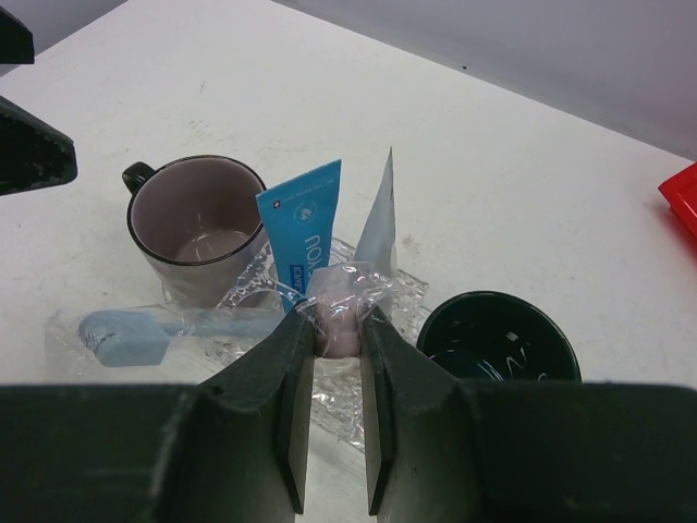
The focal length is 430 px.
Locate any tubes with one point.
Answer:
column 301, row 229
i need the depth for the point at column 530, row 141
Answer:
Around 45.3 centimeters.
